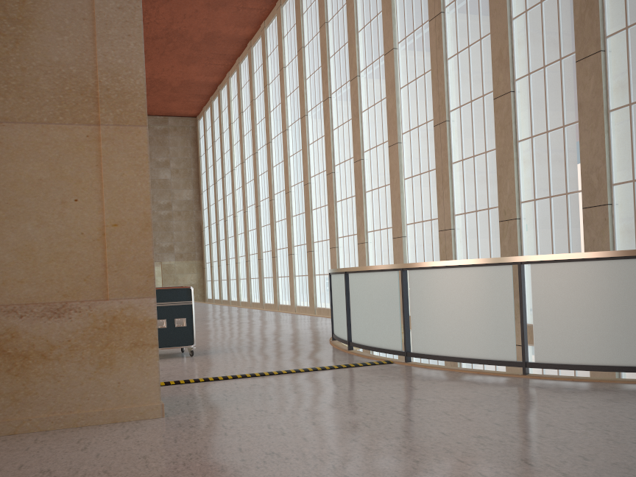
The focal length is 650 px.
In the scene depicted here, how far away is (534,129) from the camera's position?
1762 centimetres

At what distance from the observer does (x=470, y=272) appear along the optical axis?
10.3 metres

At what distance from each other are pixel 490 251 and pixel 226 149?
117 ft

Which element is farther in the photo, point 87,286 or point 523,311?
point 523,311

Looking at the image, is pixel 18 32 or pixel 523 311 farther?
pixel 523 311

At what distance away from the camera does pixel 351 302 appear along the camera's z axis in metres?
13.5

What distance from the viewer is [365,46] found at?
27316 millimetres

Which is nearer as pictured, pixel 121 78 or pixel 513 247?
pixel 121 78

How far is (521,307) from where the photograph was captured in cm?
957

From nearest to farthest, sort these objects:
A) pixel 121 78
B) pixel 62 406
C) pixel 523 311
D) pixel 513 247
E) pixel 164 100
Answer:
pixel 62 406
pixel 121 78
pixel 523 311
pixel 513 247
pixel 164 100

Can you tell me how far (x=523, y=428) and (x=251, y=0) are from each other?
35162 mm

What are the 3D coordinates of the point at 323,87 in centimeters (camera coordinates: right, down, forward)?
(26, -716, 3151)

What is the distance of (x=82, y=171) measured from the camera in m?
7.66

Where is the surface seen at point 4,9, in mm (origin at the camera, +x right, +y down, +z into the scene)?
(-3558, -2582, 7502)

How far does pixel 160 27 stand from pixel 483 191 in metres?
28.0

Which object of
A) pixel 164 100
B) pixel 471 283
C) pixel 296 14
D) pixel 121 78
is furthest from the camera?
pixel 164 100

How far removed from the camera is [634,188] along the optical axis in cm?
1449

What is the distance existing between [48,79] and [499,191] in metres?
13.9

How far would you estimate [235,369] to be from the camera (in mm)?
11611

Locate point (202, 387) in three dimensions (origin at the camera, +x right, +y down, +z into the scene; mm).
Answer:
(-1761, 2278, 9805)

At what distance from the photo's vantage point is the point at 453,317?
414 inches

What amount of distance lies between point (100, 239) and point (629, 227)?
38.6 feet

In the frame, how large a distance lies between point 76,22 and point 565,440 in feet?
22.9
